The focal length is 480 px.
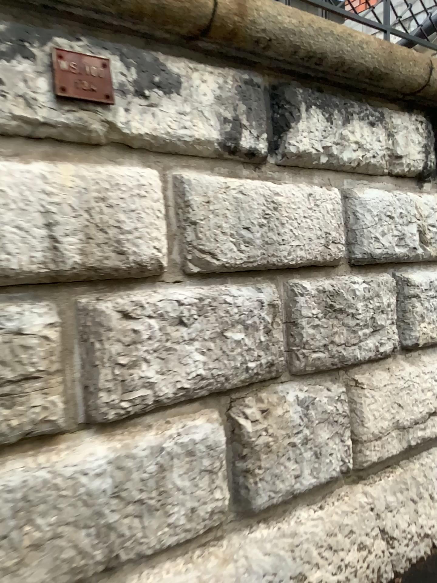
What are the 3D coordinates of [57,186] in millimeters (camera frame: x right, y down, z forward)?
(-476, -291, 1428)

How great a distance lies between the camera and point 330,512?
2.00m

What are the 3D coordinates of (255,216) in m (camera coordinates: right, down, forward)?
(0.14, -0.26, 1.86)

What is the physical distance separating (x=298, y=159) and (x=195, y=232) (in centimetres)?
64

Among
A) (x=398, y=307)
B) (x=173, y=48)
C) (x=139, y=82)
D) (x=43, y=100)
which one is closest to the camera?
(x=43, y=100)

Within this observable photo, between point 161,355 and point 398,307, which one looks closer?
point 161,355

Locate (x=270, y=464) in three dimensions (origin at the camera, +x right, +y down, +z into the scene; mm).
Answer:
(203, 683, 1834)

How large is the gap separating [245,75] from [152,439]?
55.9 inches

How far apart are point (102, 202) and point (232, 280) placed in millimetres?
594

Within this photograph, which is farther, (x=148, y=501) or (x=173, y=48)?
(x=173, y=48)

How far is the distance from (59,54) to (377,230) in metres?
1.56

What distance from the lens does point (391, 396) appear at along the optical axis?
2.28 m

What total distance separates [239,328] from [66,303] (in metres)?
0.63

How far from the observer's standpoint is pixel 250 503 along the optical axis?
178 cm

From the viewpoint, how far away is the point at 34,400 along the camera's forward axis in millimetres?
1365

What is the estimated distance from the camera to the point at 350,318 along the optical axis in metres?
2.14

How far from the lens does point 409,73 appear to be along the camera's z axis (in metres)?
2.27

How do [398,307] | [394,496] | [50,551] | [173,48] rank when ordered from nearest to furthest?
[50,551], [173,48], [394,496], [398,307]

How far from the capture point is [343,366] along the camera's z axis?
2.18 metres

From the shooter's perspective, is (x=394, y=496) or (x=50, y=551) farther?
(x=394, y=496)

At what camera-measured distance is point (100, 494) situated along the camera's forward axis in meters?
1.45

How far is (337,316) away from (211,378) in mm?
695

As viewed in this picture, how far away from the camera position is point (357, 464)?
2.16m
